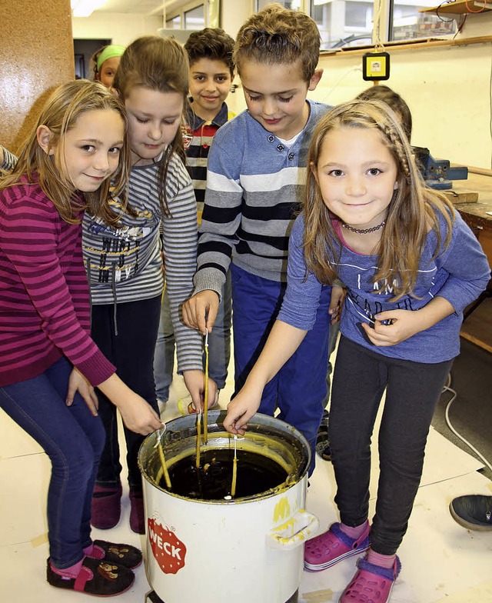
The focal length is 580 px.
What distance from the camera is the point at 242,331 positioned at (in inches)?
57.5

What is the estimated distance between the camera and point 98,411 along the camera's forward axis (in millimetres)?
1390

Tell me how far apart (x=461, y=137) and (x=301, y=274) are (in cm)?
255

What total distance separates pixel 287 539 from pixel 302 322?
16.6 inches

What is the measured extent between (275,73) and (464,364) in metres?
1.76

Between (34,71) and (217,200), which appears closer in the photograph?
(217,200)

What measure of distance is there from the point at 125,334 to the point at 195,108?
3.06ft

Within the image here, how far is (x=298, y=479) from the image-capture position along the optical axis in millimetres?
996

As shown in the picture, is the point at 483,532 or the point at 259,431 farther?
the point at 483,532

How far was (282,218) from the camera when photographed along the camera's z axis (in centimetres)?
135

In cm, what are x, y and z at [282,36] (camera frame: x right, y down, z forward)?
(8, -54, 120)

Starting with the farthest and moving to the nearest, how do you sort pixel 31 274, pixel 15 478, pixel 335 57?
pixel 335 57 > pixel 15 478 > pixel 31 274

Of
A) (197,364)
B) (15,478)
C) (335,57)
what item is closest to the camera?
(197,364)

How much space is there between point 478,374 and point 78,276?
1.84 meters

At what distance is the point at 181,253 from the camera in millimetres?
1336

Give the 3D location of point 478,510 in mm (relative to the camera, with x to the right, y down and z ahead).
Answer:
(603, 541, 1508)

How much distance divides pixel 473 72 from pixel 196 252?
2.51 meters

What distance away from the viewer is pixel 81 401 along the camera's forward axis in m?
1.22

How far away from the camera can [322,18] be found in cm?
518

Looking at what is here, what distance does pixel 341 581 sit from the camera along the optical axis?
4.37 ft

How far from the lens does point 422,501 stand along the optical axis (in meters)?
1.60

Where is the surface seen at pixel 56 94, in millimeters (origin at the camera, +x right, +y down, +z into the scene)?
(-355, -388, 1089)

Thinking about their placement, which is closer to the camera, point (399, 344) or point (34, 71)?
point (399, 344)
